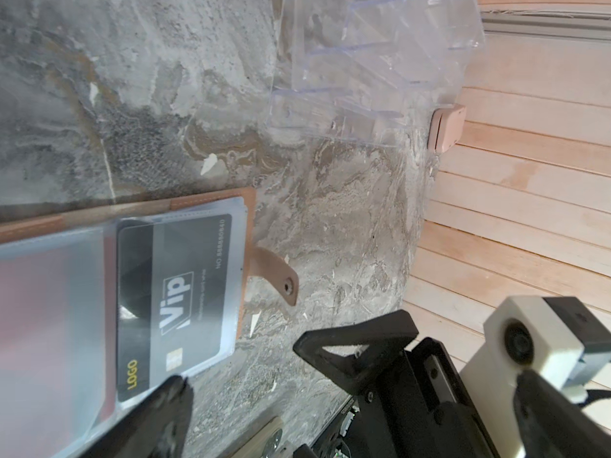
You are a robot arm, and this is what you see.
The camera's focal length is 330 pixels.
lateral gap from the gripper to the card holder near (216, 198) - 8cm to the left.
in-plane offset from the gripper axis to the red card near (2, 304) - 12cm to the left, 1cm up.
tool tip to the card holder near (216, 198) along axis - 11cm.
